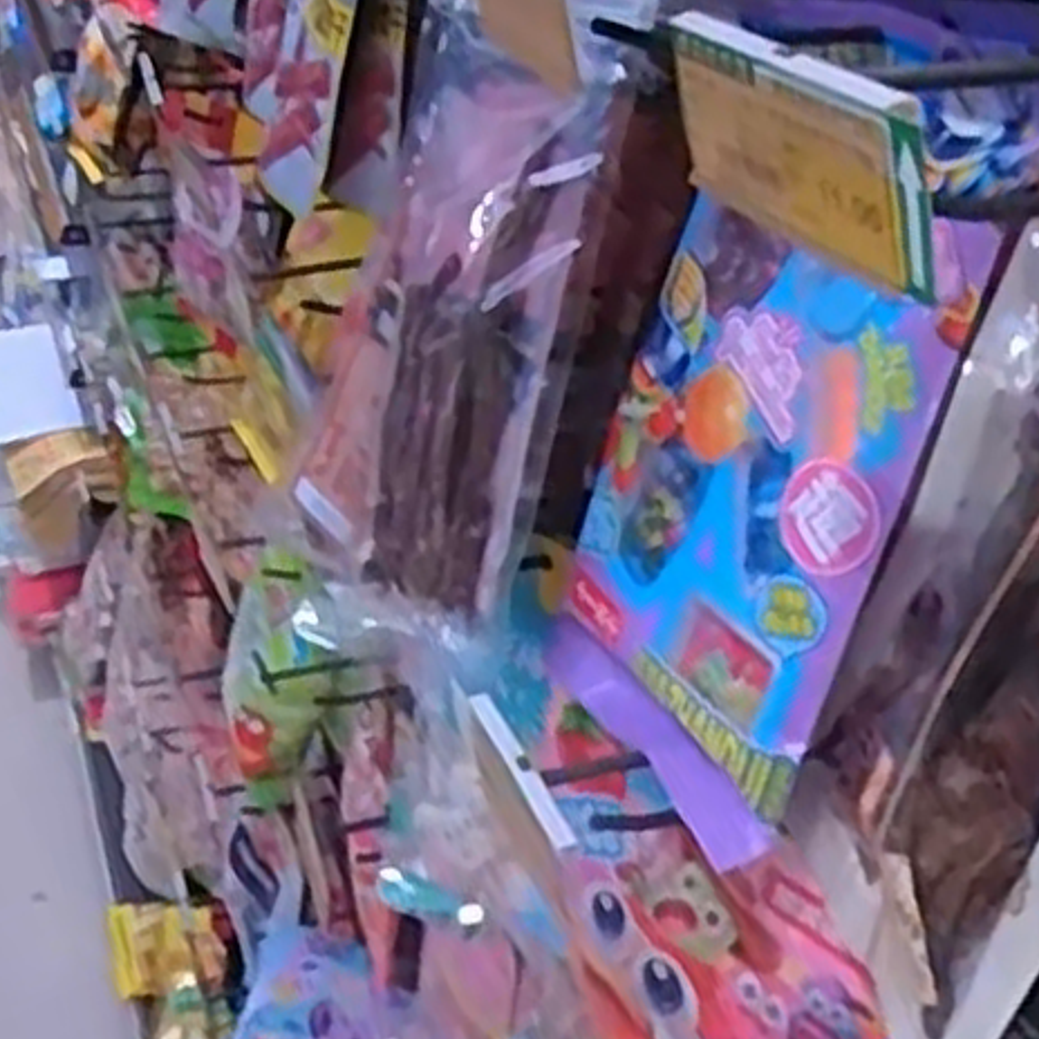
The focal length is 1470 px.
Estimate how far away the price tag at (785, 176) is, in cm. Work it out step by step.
Opposite edges: (674, 17), (930, 302)
Actual span: about 8.2 cm
Span in the image = sqrt((930 - 674)^2 + (302 - 17)^2) = 383 px
Depth = focal length * actual span / span in the image = 1470 * 8.2 / 383 = 31.5 cm
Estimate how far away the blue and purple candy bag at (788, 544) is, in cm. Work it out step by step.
Opposite edges: (989, 224), (762, 818)
Actual span: about 22.4 cm
Span in the image = sqrt((989 - 762)^2 + (818 - 224)^2) = 636 px
Depth = focal length * actual span / span in the image = 1470 * 22.4 / 636 = 51.8 cm
